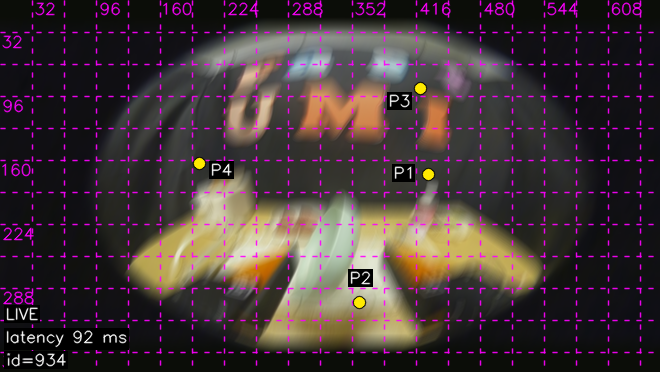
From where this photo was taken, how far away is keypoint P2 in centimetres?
Around 21.8 centimetres.

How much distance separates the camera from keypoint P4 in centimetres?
Approximately 64.2 centimetres.

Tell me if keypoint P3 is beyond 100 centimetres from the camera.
No.

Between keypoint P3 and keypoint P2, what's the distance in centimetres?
~83.4 centimetres

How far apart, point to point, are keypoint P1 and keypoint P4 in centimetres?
About 107.8 centimetres apart.

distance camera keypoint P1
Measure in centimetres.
I'd estimate 62.5 centimetres.

